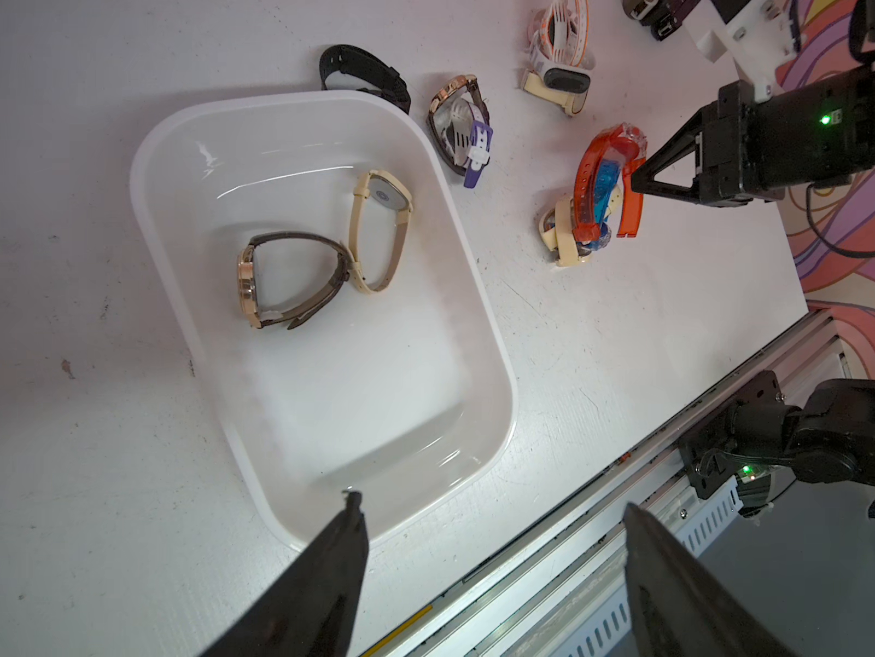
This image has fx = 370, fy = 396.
**The brown-strapped gold watch located at column 288, row 279, left or right of the fingertips, and how much, in millimetres?**
left 142

**Across and up/down, how far is the beige watch located at column 383, row 226 from where the TCP is pointing, in millimetres?**
left 86 and up 21

**Tool tip moves 400 millimeters along its heading. Still short of the brown-strapped gold watch located at column 288, row 279 afterwards? (Y/N)**
N

**The storage box located at column 362, row 387, relative to the gripper: left side or right side?**
left

**What forward advance puts the fingertips level with the beige watch located at column 383, row 226, in millimetres? Leave out the unit.**
231

